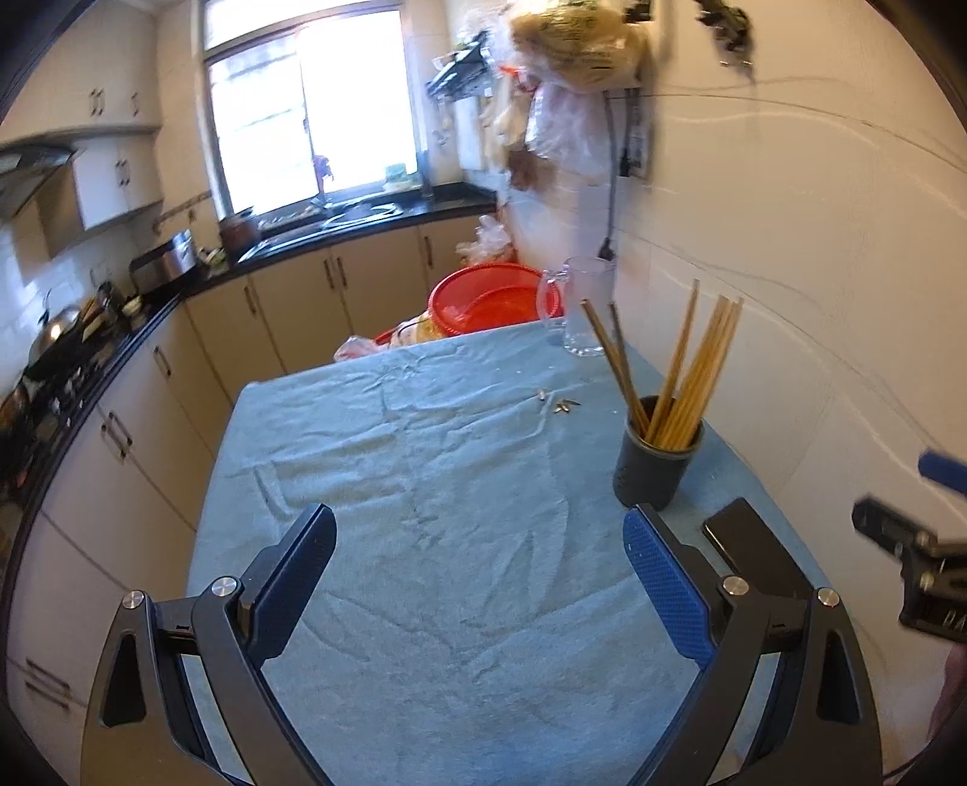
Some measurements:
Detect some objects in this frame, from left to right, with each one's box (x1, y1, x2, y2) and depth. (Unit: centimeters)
1. brown pot: [219, 208, 262, 262], 139.2 cm
2. metal kitchen sink: [322, 204, 403, 229], 145.1 cm
3. clear plastic bag: [334, 336, 389, 362], 98.6 cm
4. clear plastic bag: [456, 215, 514, 265], 124.9 cm
5. clear plastic bag: [526, 82, 611, 186], 59.7 cm
6. clear glass pitcher: [537, 257, 616, 357], 51.2 cm
7. dark gray cup: [613, 395, 704, 511], 32.8 cm
8. wooden chopstick: [645, 279, 699, 444], 33.8 cm
9. wooden chopstick: [655, 296, 729, 450], 32.5 cm
10. wooden chopstick: [670, 299, 744, 451], 31.7 cm
11. black smartphone: [702, 498, 815, 599], 29.4 cm

